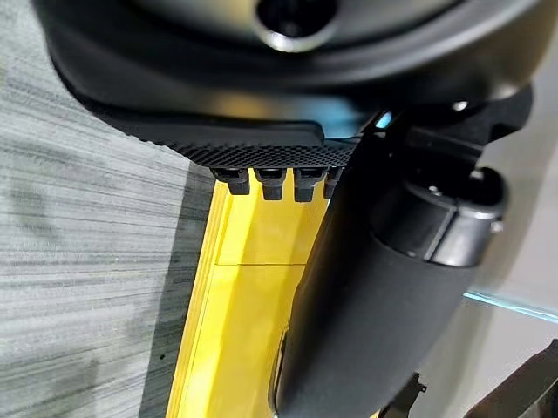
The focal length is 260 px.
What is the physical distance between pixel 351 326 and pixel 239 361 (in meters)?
0.749

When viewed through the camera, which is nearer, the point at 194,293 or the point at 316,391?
the point at 316,391

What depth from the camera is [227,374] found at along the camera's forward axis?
2.228ft

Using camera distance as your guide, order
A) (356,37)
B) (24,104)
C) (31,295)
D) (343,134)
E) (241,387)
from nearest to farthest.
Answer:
(356,37), (343,134), (24,104), (31,295), (241,387)

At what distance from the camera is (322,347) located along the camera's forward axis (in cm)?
6.5

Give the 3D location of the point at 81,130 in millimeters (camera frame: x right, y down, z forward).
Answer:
(-386, -165, 481)

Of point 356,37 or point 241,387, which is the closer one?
point 356,37

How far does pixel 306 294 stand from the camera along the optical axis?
6.8cm

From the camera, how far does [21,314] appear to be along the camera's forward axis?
0.473m

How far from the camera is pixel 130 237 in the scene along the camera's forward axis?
1.933ft

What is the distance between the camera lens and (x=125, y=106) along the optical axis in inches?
2.23

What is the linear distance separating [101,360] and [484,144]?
0.795 meters

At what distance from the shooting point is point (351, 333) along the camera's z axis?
62mm

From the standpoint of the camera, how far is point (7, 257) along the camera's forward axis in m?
0.443

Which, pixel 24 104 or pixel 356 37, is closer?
pixel 356 37

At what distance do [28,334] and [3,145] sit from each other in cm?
34.5

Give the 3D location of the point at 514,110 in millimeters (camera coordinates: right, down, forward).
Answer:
(44, -22, 51)

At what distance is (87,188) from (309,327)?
60.3 centimetres

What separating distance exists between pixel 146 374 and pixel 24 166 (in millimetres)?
565

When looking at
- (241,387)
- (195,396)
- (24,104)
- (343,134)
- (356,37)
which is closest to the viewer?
(356,37)

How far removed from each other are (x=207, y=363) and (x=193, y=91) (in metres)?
0.690

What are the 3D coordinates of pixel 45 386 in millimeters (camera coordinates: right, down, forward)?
(-502, 338, 526)

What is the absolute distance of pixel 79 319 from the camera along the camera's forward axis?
0.548 metres
